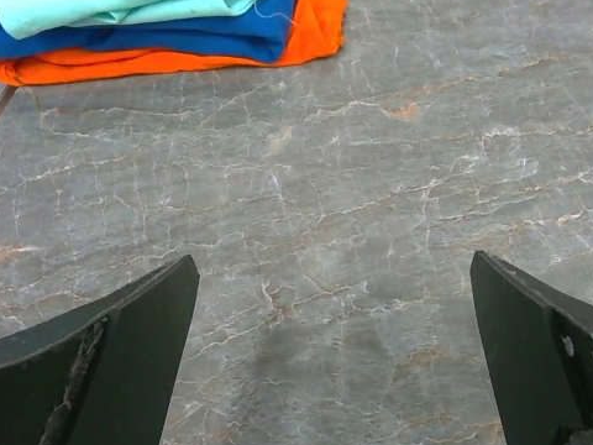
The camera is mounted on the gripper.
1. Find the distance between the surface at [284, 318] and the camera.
229 millimeters.
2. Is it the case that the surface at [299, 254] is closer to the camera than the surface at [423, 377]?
No.
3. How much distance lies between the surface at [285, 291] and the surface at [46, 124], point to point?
197 millimeters.
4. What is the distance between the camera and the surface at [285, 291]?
236 millimeters.
